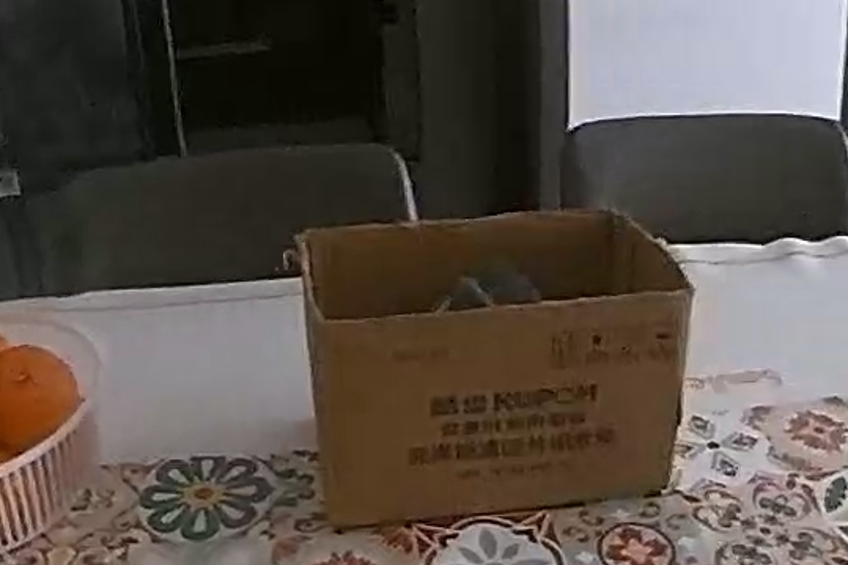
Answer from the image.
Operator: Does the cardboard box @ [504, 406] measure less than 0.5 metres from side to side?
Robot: yes
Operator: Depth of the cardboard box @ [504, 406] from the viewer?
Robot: ~0.584 metres
